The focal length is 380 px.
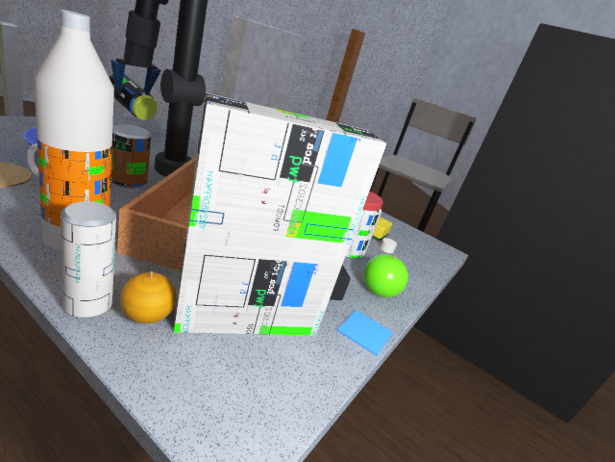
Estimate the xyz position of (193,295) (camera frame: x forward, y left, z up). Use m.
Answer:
(0.452, 0.135, -0.077)

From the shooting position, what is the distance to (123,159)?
73.9 cm

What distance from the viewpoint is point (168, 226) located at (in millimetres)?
552

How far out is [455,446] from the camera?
4.035 ft

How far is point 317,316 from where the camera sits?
0.519 meters

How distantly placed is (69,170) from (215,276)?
249 millimetres

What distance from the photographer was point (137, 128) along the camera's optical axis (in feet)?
2.522

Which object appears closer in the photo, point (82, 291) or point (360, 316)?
point (82, 291)

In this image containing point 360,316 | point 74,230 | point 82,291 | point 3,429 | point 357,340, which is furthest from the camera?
point 3,429

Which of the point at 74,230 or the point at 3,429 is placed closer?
the point at 74,230

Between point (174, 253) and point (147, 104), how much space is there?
0.613 m

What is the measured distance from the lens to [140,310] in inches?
17.43

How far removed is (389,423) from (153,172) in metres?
1.047

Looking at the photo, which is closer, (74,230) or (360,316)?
(74,230)

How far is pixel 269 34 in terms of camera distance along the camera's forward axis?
8.491ft

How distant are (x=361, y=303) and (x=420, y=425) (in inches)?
34.03

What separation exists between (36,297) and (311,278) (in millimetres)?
337

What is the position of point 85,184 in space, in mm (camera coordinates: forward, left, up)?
(516, 302, 63)

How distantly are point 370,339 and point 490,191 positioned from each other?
3.565 feet

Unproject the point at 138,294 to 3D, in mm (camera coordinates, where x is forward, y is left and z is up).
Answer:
(443, 197, -73)

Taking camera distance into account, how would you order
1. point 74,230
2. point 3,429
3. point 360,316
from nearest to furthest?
point 74,230 < point 360,316 < point 3,429

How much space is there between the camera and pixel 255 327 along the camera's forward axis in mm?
502

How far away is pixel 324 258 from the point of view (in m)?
0.472
